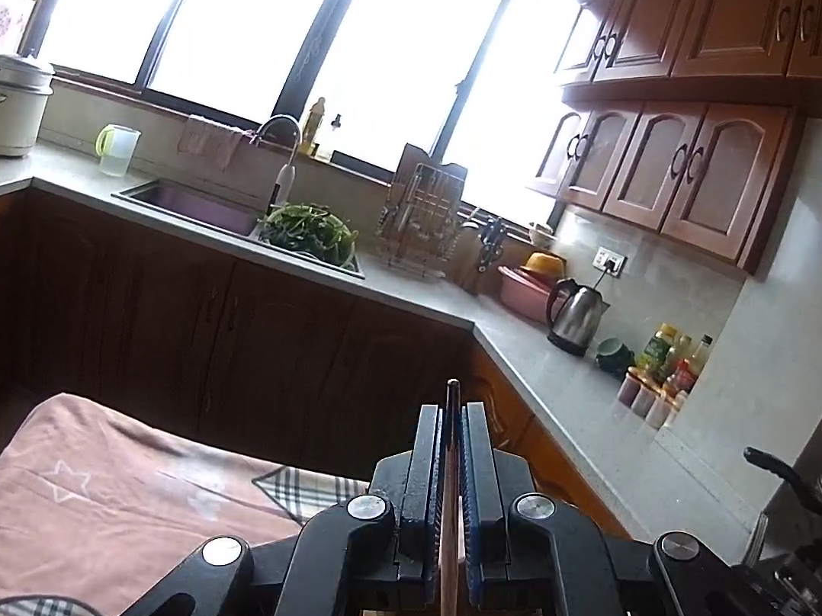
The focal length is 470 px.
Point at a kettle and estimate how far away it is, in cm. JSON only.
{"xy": [573, 328], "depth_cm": 154.9}
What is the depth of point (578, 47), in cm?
164.0
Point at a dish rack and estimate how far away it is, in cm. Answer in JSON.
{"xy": [415, 232], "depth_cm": 167.1}
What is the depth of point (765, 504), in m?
0.709
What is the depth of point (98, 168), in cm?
125.7
